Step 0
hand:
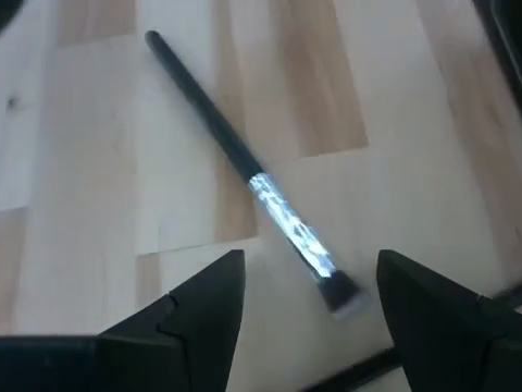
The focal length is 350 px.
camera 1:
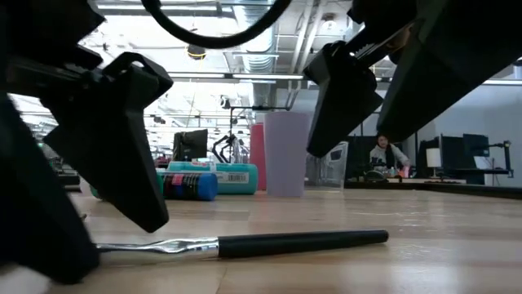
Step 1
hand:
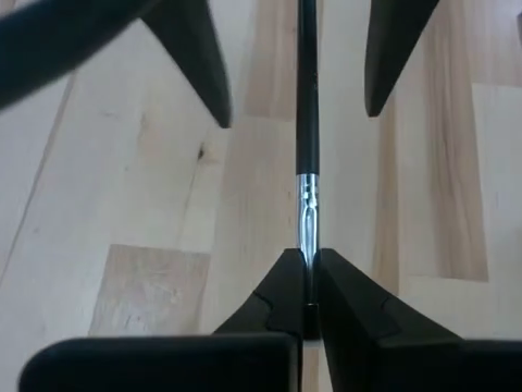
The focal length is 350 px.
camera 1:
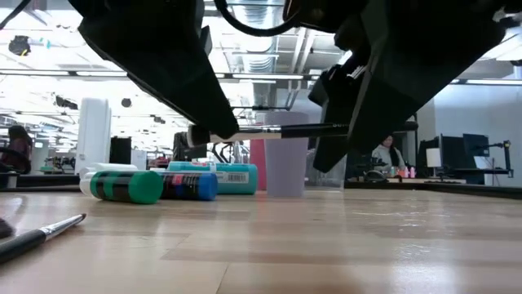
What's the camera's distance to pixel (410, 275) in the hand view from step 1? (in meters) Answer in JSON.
{"answer_m": 0.158}
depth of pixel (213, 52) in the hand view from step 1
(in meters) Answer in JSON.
{"answer_m": 0.125}
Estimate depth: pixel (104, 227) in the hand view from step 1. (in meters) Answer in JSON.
{"answer_m": 0.168}
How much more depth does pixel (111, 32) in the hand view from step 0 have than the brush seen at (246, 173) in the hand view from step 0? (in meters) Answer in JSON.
{"answer_m": 0.038}
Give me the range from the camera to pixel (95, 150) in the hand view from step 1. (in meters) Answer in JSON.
{"answer_m": 0.181}
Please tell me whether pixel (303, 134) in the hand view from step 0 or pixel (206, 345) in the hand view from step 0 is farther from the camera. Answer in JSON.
{"answer": "pixel (303, 134) in the hand view from step 0"}
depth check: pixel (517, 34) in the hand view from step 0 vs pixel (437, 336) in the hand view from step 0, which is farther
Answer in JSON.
{"answer": "pixel (517, 34) in the hand view from step 0"}
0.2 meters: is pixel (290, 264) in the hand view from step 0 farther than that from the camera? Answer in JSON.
{"answer": false}
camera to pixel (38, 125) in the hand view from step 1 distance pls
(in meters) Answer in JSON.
{"answer_m": 0.186}
